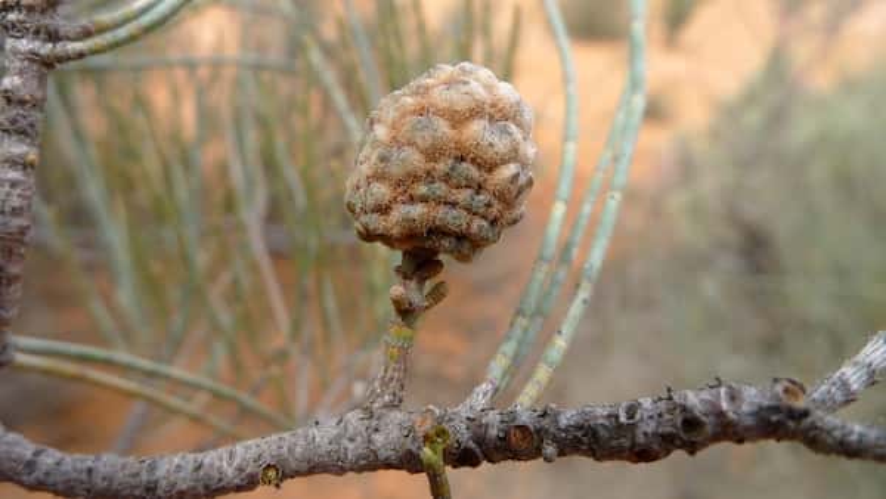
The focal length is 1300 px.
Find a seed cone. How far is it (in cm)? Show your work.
Location: (443, 163)
Edge pixels: (380, 241), (508, 83)
Span in pixels = √((508 − 380)² + (241 − 83)²) = 203 px
Actual span ≈ 2.0 cm
Distance from the camera = focal length × actual span / span in pixels = 1300 × 2.0 / 203 = 12.8 cm
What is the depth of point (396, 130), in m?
0.128
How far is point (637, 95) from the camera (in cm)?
15.9
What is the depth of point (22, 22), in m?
0.128
